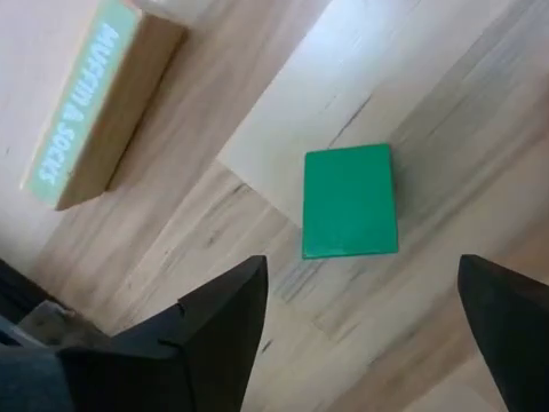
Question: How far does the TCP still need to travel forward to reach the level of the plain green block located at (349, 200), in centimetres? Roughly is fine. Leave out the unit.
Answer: 2

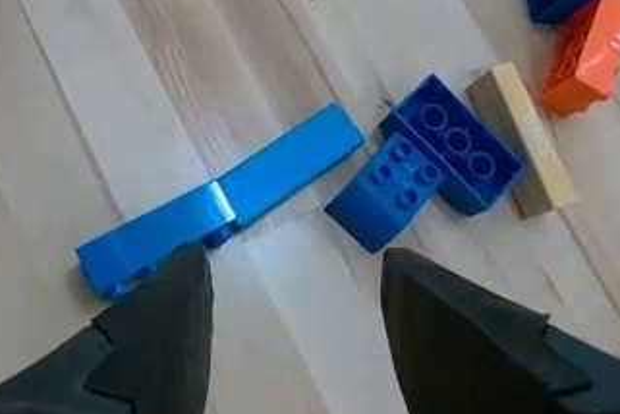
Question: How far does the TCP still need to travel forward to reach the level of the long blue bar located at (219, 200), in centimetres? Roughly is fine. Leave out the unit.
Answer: 16

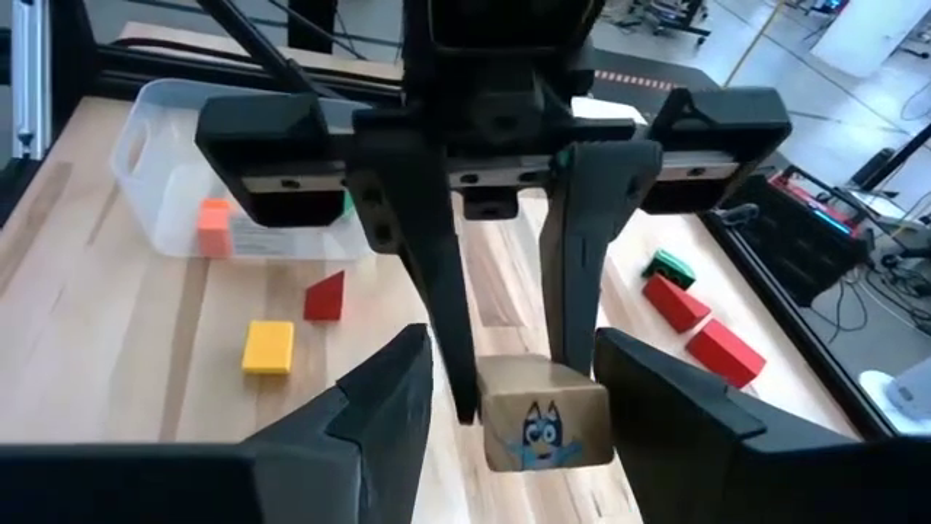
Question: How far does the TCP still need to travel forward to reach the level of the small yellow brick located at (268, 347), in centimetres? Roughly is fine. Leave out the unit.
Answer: 19

